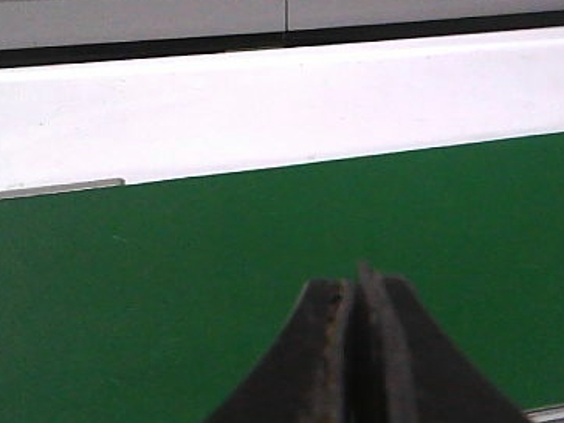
What's the camera's distance to the spot at 307,349? Use a full sentence.
Looking through the camera, the spot at 307,349 is about 9.3 centimetres away.
What's the camera's distance to the spot at 217,290? Use a full sentence.
Looking through the camera, the spot at 217,290 is about 34.2 centimetres away.
What's the camera's distance to the spot at 533,402? Use a full sentence.
Looking through the camera, the spot at 533,402 is about 30.2 centimetres away.
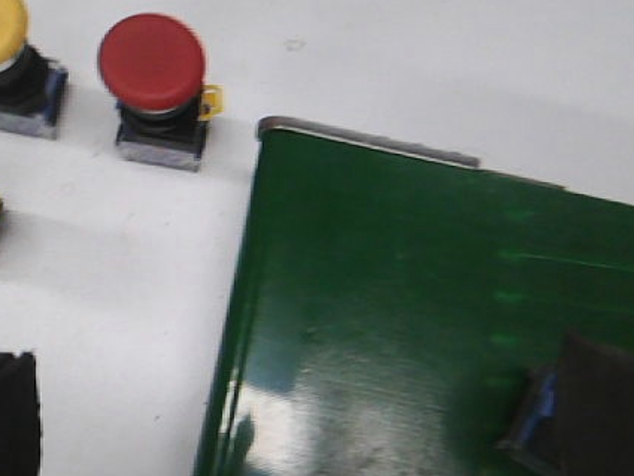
What's the camera's distance to the spot at 208,114? Use a full sentence.
Looking through the camera, the spot at 208,114 is about 29.9 centimetres away.
What's the camera's distance to the spot at 230,382? Use a full sentence.
Looking through the camera, the spot at 230,382 is about 23.8 centimetres away.
What's the camera's distance to the spot at 169,312? Use a full sentence.
Looking through the camera, the spot at 169,312 is about 30.7 centimetres away.
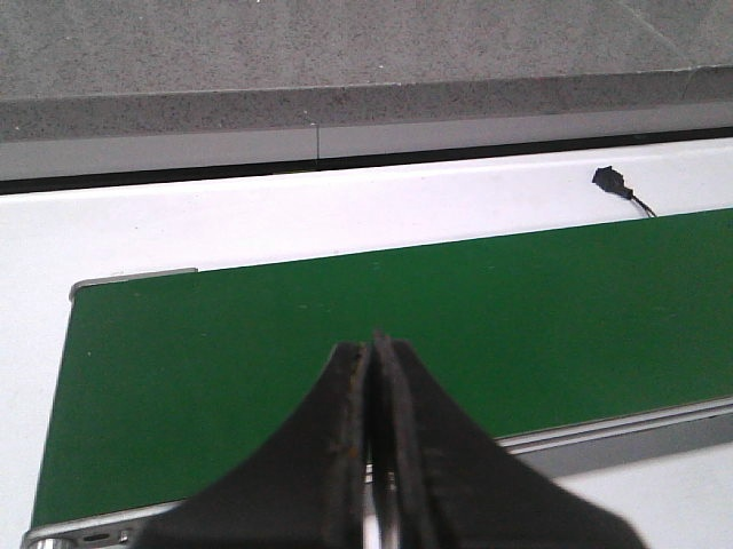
What's the camera's distance to the spot at 636,509? Use a full sentence.
Looking through the camera, the spot at 636,509 is about 34.4 centimetres away.
What's the camera's distance to the spot at 313,134? Use a full sentence.
Looking through the camera, the spot at 313,134 is about 54.5 centimetres away.
What's the camera's distance to the spot at 314,101? Use a full sentence.
Looking through the camera, the spot at 314,101 is about 51.0 centimetres away.
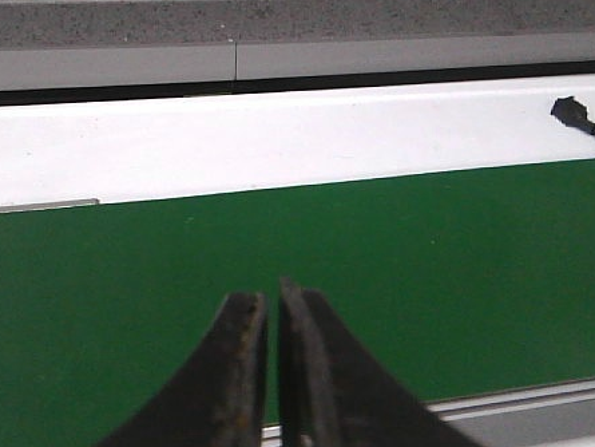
What's the camera's distance to the spot at 348,162? Use a full sentence.
Looking through the camera, the spot at 348,162 is about 52.7 centimetres away.
What's the camera's distance to the spot at 181,177? Use a full sentence.
Looking through the camera, the spot at 181,177 is about 50.0 centimetres away.
What's the camera's distance to the spot at 586,426? Use a full sentence.
Looking through the camera, the spot at 586,426 is about 37.3 centimetres away.
